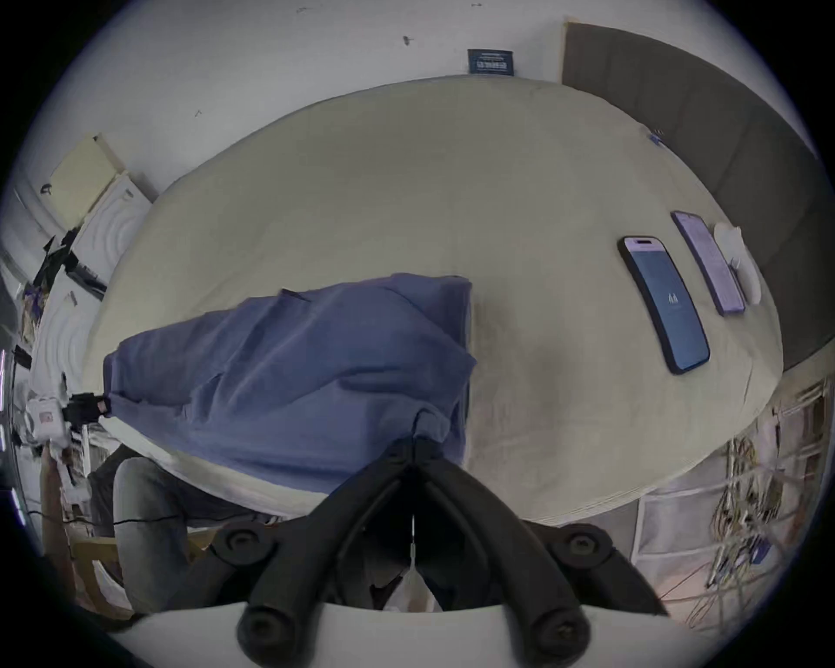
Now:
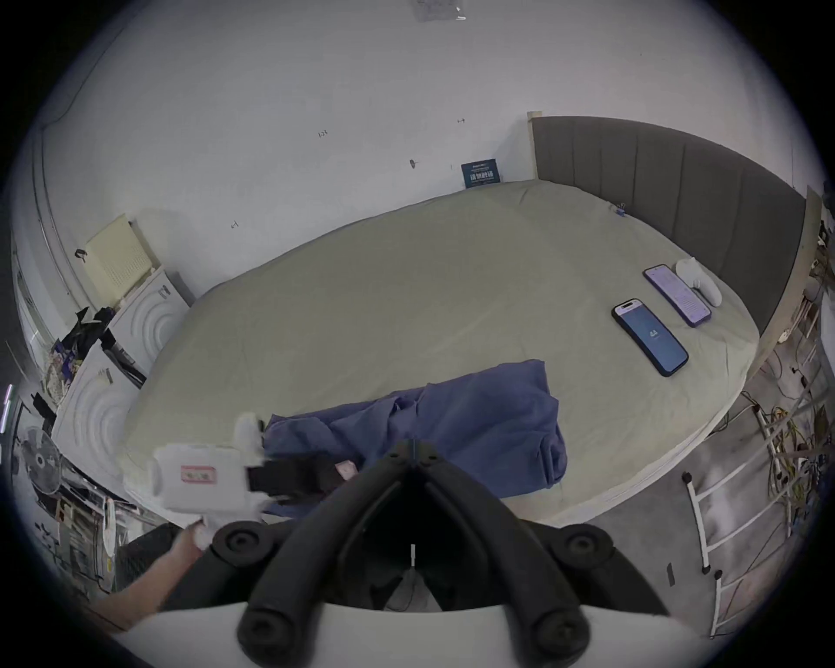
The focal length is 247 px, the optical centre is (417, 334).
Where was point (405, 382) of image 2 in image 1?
[285, 285]
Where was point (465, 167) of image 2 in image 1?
[472, 52]
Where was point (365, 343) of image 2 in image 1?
[266, 231]
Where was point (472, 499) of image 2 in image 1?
on the gripper
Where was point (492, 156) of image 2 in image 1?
[509, 48]
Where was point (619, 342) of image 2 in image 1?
[621, 291]
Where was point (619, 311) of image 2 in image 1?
[630, 245]
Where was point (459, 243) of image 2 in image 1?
[430, 117]
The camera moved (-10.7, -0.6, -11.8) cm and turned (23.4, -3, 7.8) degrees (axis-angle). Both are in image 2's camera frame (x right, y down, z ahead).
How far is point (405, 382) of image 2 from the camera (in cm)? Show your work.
Match in image 1: (285, 285)
Lens distortion: too large to triangulate
Depth by eye ≈ 35.1 cm
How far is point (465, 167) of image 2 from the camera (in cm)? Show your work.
Match in image 1: (472, 52)
Lens distortion: too large to triangulate
Depth by eye ≈ 98.6 cm
